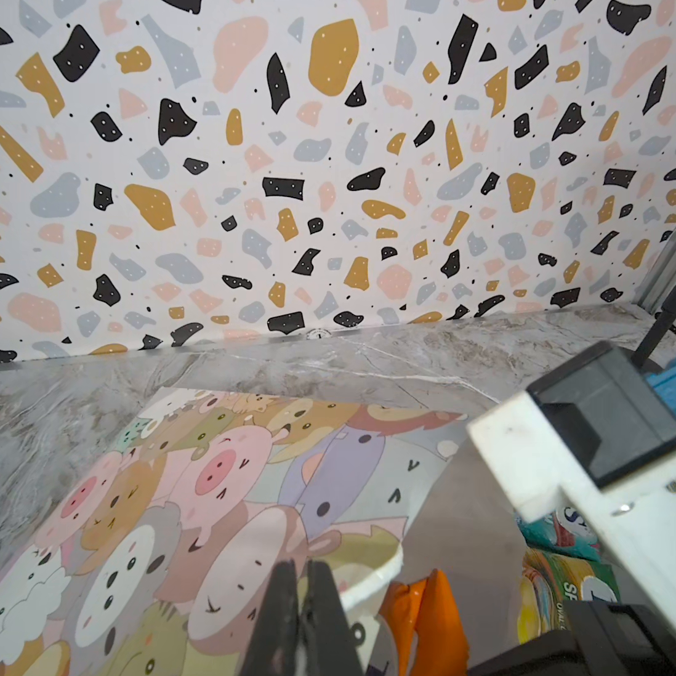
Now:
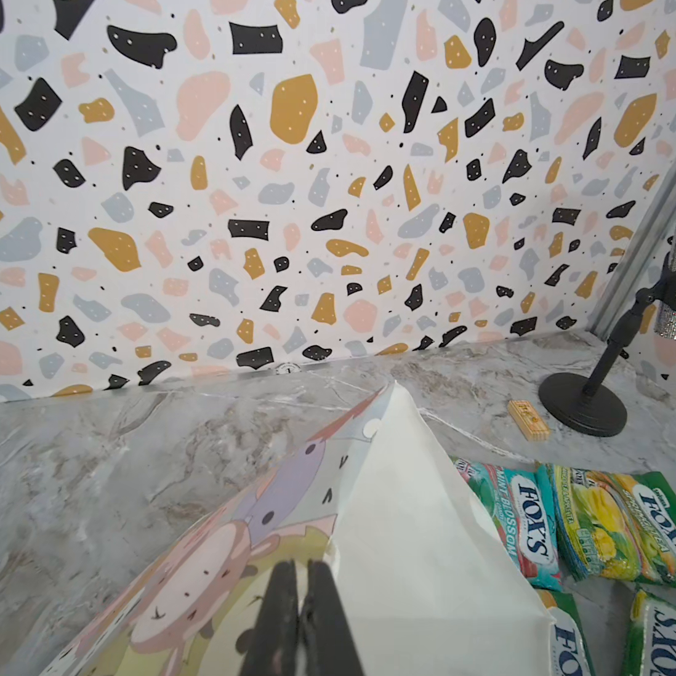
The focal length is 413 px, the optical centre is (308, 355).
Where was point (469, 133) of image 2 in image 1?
[519, 85]
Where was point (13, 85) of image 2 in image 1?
[52, 33]
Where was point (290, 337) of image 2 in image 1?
[322, 302]
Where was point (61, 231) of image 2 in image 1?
[98, 187]
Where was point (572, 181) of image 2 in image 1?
[629, 138]
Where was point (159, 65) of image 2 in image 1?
[196, 10]
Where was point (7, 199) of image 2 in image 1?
[47, 153]
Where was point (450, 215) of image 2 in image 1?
[494, 175]
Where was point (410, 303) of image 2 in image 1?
[446, 270]
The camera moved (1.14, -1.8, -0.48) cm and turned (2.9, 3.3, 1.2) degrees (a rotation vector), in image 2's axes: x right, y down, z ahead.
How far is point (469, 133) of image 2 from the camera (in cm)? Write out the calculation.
Same point in image 1: (519, 85)
Lens distortion: small, but non-square pixels can throw off triangulation
Depth ≈ 53.3 cm
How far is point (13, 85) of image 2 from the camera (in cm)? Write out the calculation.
Same point in image 1: (52, 33)
Lens distortion: small, but non-square pixels can throw off triangulation
Depth ≈ 38.2 cm
